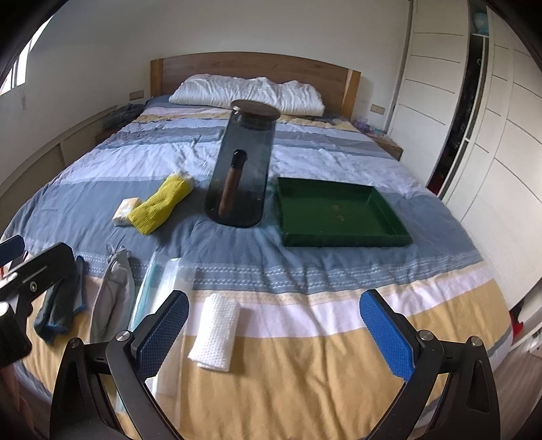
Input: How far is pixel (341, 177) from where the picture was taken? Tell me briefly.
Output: The depth of pixel (341, 177) is 65.7cm.
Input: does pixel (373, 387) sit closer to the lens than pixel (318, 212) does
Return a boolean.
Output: true
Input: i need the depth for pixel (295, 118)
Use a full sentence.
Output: The distance between the camera and pixel (295, 118) comes out to 126.3cm.
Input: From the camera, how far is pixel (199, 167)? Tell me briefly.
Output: The camera is separated from pixel (199, 167) by 60.6cm.
